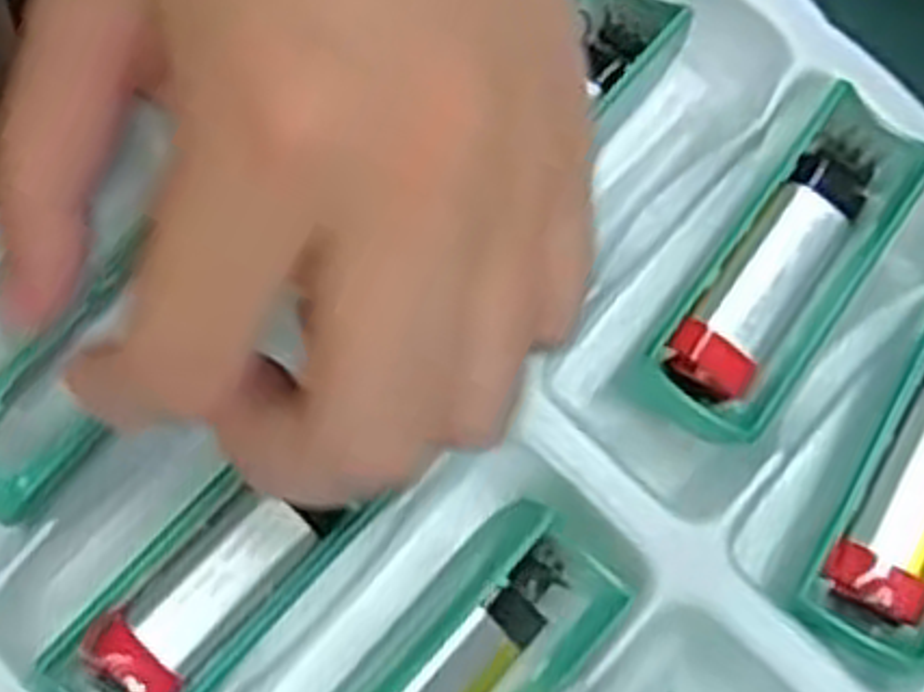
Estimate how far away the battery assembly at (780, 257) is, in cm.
30.9
